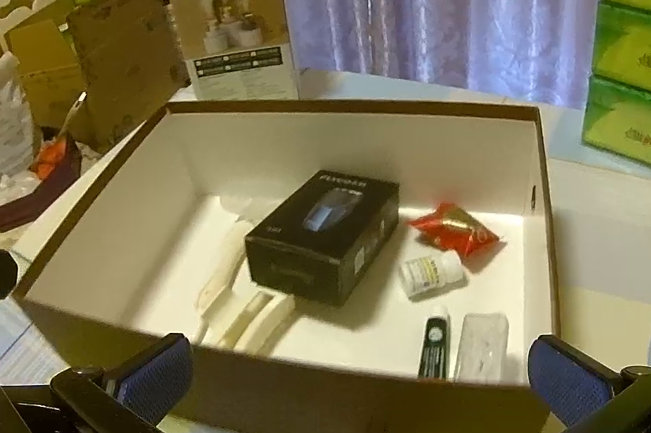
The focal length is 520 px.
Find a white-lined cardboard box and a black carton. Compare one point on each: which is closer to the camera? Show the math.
White-lined cardboard box: pixel (120, 275), depth ≈ 40.7 cm
Black carton: pixel (314, 247), depth ≈ 36.2 cm
Depths: 36.2 < 40.7
Closer: black carton
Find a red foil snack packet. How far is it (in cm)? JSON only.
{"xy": [448, 228], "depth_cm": 42.6}
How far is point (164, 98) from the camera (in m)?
1.421
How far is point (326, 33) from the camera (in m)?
1.599
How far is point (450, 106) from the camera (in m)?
0.400
